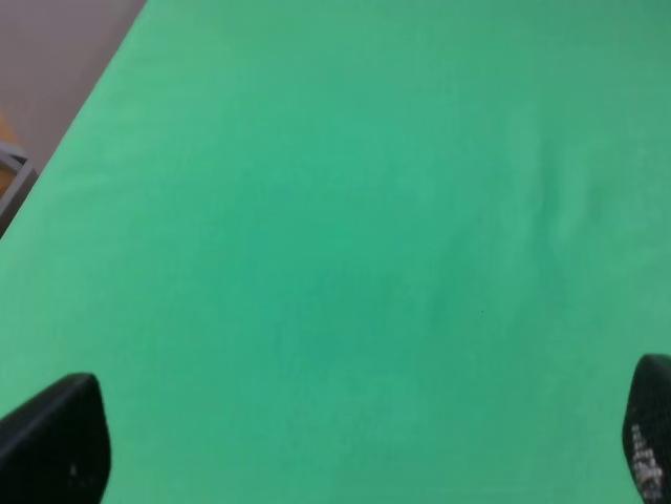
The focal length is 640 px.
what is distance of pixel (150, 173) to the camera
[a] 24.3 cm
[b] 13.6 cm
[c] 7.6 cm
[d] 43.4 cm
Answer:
[d] 43.4 cm
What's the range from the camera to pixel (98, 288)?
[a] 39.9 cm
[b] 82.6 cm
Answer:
[a] 39.9 cm
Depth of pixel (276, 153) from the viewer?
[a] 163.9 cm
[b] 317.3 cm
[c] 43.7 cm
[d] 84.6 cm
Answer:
[c] 43.7 cm
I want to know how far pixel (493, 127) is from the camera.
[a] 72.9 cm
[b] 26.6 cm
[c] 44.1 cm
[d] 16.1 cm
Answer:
[c] 44.1 cm
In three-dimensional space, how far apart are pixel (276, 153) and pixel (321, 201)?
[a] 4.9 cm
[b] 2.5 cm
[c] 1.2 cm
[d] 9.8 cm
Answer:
[a] 4.9 cm
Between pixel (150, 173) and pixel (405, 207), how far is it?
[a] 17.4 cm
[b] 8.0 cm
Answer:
[a] 17.4 cm
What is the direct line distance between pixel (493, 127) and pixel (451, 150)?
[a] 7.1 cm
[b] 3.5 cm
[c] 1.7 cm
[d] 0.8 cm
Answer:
[b] 3.5 cm
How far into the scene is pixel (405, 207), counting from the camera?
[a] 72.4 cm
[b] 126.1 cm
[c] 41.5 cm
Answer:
[c] 41.5 cm
